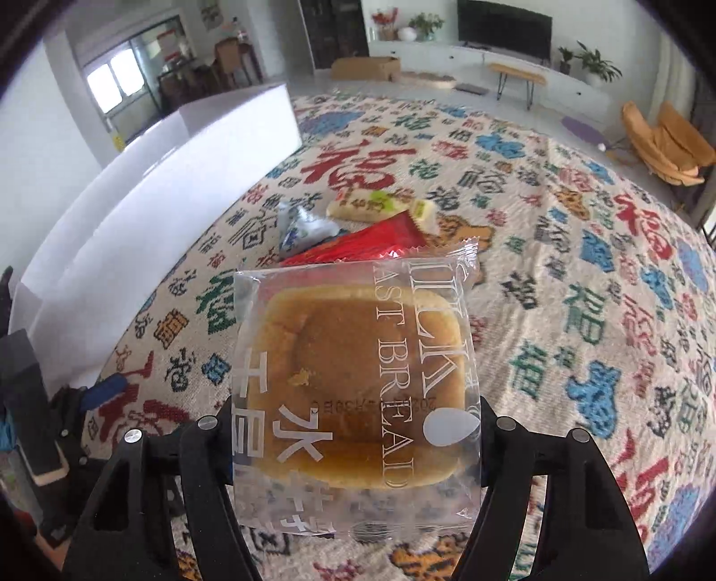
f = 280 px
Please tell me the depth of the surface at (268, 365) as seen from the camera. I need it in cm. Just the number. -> 8.1
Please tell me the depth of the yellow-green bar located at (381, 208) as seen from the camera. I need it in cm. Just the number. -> 22.7
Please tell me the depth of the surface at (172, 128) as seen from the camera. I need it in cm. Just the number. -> 37.6
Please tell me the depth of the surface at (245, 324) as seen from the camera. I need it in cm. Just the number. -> 8.9
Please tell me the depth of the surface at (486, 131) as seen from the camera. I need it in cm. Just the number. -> 32.0
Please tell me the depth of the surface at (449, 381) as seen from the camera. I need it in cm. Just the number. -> 7.7
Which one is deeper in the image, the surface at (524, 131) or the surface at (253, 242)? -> surface at (524, 131)
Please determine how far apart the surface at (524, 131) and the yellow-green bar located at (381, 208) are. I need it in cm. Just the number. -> 32.5
